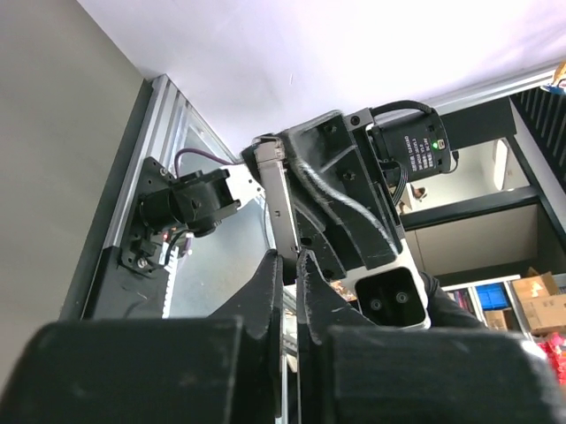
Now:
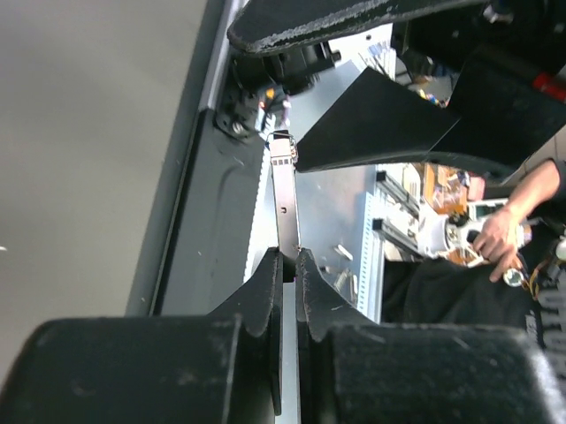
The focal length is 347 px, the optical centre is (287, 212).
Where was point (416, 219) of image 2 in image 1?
hidden
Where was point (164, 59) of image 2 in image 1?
[73, 205]
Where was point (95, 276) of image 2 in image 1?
out of view
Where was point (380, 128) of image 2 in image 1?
hidden
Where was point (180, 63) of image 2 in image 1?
[88, 206]
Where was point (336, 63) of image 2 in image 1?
[237, 208]
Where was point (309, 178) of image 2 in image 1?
[211, 303]
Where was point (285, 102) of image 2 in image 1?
[187, 234]
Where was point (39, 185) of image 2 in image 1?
out of view
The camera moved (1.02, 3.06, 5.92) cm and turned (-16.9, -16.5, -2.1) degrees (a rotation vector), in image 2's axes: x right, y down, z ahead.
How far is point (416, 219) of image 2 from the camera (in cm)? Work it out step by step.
In image 1: hidden, so can't triangulate
Estimated depth ~ 103.9 cm
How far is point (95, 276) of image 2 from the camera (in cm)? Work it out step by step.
In image 1: out of view, so can't triangulate
Estimated depth ~ 33.3 cm
